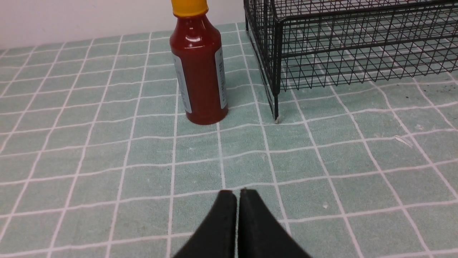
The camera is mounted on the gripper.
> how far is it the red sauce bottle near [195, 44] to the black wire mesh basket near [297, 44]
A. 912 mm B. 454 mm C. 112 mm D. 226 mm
D
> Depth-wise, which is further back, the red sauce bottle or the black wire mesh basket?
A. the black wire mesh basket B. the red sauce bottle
A
